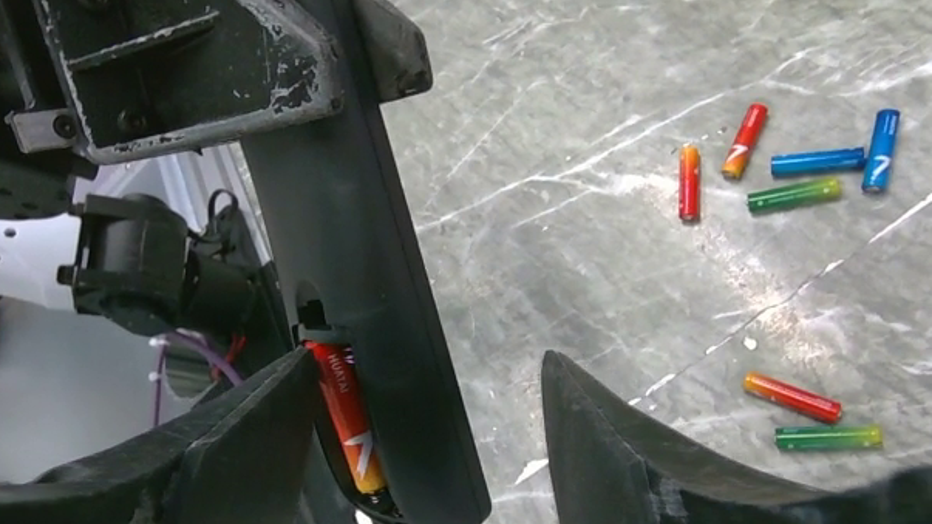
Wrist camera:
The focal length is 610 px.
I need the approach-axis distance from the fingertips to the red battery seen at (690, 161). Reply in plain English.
Looks like 20.5 centimeters.
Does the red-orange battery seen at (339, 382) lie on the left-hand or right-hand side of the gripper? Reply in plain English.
Left, that's it.
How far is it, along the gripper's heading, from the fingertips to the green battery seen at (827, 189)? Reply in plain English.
Estimated 16.2 centimeters.
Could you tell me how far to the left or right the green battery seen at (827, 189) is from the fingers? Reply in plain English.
Something like 20.2 centimeters to the right.
